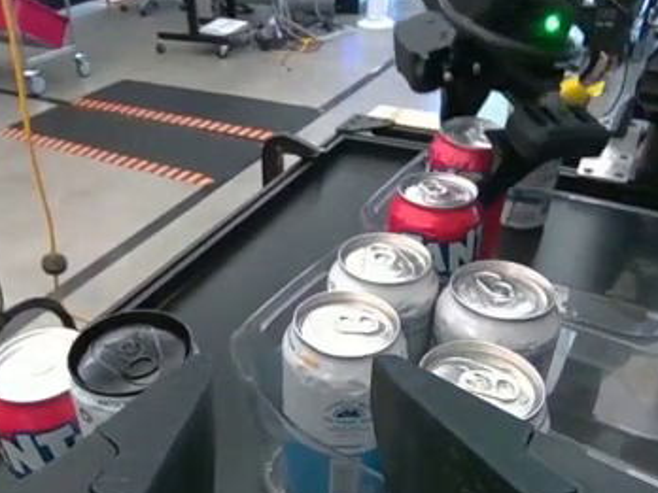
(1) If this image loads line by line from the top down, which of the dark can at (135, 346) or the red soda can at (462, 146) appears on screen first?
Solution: the red soda can
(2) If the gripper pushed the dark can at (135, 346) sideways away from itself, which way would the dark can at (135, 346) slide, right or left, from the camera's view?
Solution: left
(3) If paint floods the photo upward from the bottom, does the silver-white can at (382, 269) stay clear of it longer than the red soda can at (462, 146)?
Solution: no
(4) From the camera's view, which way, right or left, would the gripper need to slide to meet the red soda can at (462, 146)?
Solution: right
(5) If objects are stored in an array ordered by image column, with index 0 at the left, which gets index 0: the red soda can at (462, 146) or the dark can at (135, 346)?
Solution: the dark can
